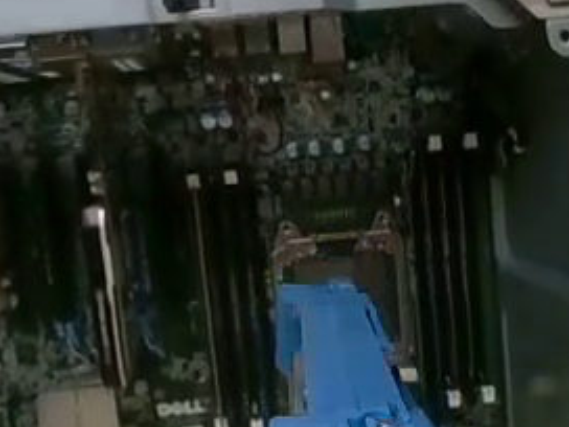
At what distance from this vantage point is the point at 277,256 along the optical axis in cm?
47.7

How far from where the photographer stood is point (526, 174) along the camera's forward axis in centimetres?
43.1

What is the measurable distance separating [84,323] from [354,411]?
337mm

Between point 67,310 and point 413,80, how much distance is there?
0.773ft

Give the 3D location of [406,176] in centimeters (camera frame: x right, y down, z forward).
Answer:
(7.1, -2.1, 48.0)

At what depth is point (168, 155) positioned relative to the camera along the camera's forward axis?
46.5 cm

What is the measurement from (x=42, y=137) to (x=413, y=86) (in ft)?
0.69

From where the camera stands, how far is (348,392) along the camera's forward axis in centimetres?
16.8

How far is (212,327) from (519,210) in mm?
184

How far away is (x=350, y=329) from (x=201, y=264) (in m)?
0.27

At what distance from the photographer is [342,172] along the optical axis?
475 millimetres

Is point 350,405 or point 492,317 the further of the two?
point 492,317

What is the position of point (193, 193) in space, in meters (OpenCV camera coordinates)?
(-0.051, -0.011, 0.467)

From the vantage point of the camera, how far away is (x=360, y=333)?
0.685 feet

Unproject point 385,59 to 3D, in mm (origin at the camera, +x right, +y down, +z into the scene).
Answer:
(57, -87, 471)

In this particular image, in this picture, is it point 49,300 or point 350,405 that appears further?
point 49,300

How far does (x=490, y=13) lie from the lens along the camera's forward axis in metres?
0.34

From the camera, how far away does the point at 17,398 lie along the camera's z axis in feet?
1.55

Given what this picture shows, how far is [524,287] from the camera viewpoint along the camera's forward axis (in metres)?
0.45

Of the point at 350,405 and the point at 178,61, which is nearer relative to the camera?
the point at 350,405

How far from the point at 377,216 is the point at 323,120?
0.209 feet
